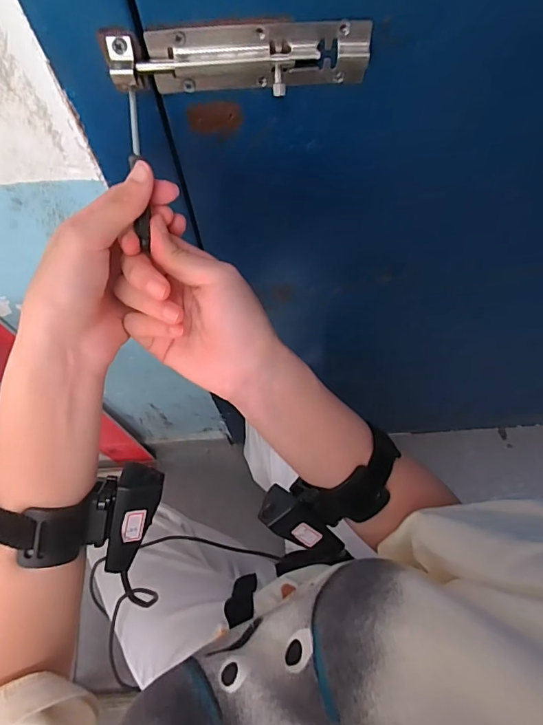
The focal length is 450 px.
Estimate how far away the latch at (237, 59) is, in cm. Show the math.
Endpoints: (104, 57), (371, 57)
Actual span ≈ 15.1 cm
Apparent span = 371 − 104 = 267 px
Distance = focal length × actual span ÷ apparent span = 450 × 15.1 ÷ 267 = 25.4 cm
